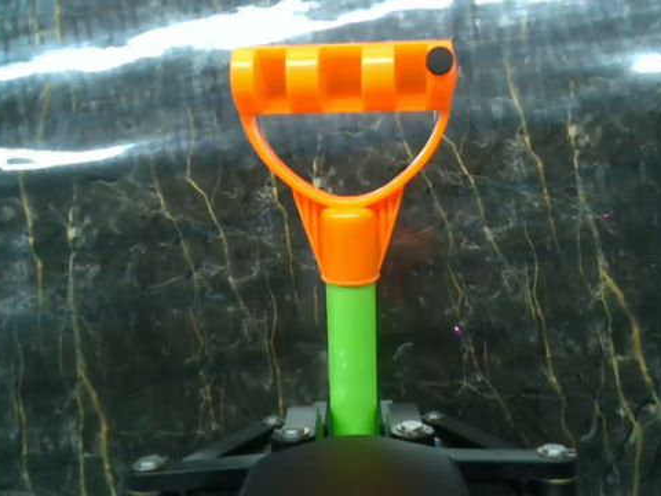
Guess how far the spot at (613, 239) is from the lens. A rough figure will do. 0.33 metres.
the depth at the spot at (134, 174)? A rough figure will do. 0.37 metres.
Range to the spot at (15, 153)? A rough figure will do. 0.39 metres.
